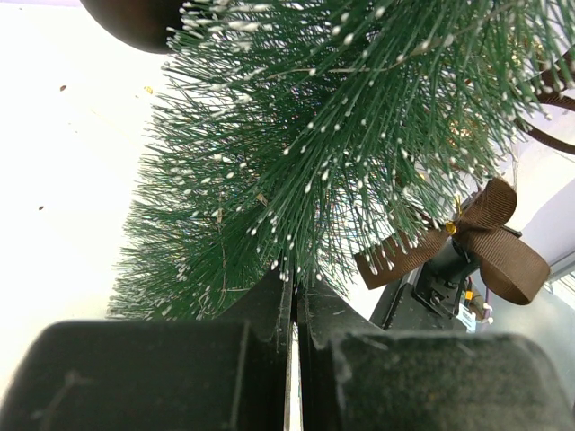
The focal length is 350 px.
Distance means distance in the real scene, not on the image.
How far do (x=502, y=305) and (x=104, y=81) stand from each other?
762mm

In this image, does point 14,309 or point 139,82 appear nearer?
point 14,309

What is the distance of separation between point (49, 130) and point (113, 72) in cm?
17.9

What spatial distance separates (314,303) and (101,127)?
18.05 inches

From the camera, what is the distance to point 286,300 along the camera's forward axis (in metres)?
0.09

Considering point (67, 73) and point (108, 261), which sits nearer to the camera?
point (108, 261)

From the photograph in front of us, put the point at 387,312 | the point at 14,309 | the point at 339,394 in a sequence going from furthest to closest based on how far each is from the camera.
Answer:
the point at 387,312, the point at 14,309, the point at 339,394

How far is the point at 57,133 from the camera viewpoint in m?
0.41

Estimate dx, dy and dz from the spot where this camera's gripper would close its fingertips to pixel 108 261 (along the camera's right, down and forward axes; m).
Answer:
(-0.178, 0.025, 0.187)

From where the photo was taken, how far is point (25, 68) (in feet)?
1.47

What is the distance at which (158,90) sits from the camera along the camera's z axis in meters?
0.56

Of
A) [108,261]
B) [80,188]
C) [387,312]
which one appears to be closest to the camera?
[108,261]

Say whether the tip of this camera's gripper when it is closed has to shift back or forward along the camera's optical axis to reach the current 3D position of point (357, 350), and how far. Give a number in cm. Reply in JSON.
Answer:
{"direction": "back", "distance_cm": 11.7}

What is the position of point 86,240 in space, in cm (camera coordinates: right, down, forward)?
(-20.0, 2.3, 33.9)

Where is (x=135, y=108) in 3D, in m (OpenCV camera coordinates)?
(-0.227, -0.156, 0.504)

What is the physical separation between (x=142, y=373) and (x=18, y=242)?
35.9 cm

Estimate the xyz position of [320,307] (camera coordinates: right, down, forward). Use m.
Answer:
(0.007, 0.023, 0.087)

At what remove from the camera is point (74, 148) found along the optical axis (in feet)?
1.32

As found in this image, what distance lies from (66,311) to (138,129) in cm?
27.2

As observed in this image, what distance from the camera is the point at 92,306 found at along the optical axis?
303 millimetres

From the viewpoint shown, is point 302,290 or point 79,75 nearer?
point 302,290

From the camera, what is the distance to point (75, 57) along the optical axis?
514mm

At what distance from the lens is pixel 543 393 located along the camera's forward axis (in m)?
0.03

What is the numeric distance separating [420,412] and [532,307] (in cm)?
81.8

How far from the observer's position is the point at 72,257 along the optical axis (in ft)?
1.05

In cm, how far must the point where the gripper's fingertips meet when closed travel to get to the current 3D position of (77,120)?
41.5

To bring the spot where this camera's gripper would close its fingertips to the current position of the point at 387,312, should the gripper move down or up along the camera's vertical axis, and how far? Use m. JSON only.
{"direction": "down", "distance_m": 0.113}
